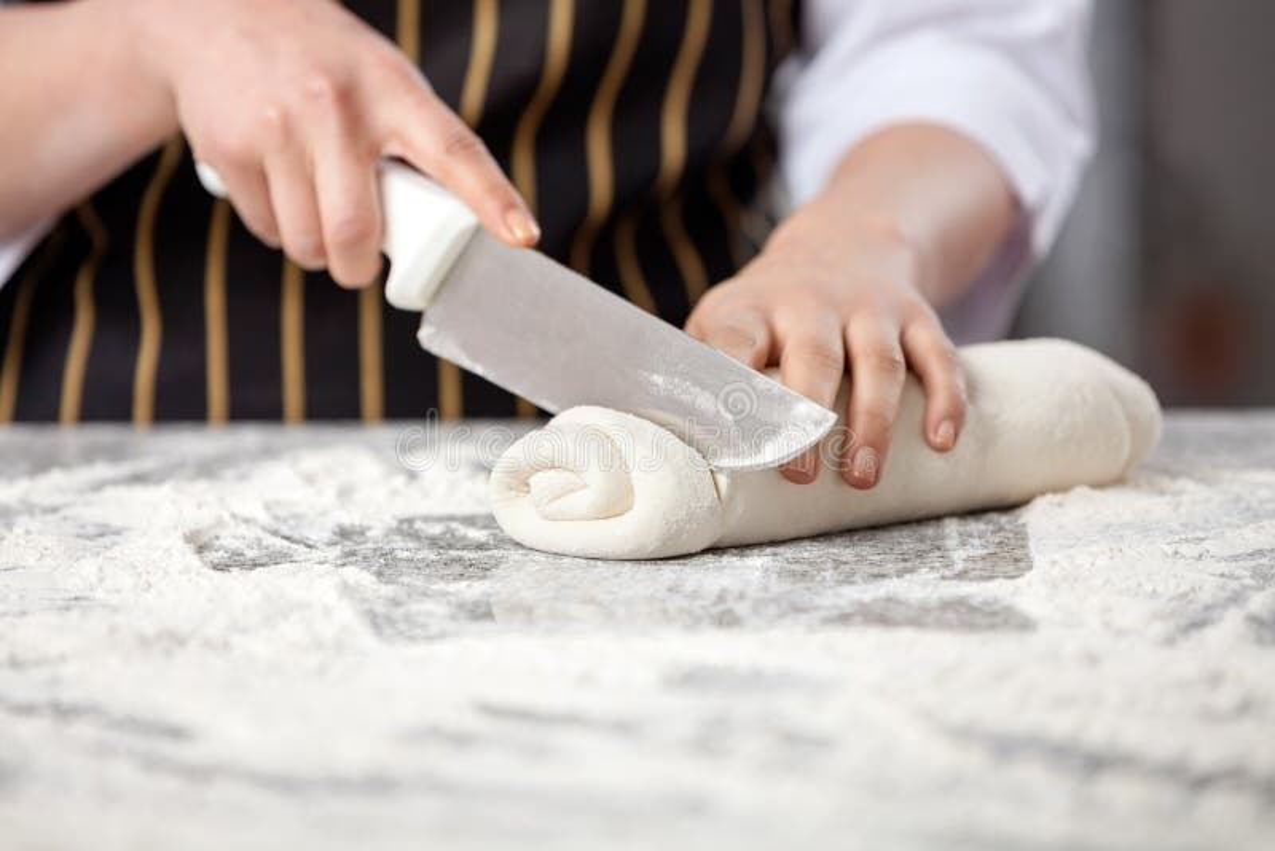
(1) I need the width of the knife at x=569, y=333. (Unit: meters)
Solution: 0.059 meters, roughly.
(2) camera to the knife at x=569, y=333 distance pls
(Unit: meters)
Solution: It's roughly 0.944 meters from the lens.
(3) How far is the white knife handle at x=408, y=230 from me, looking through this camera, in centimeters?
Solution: The white knife handle at x=408, y=230 sits about 96.1 centimeters away.
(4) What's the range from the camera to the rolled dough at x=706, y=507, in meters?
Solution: Somewhere near 0.900 meters.
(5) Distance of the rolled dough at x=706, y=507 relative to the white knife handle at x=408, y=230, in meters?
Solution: About 0.193 meters apart.
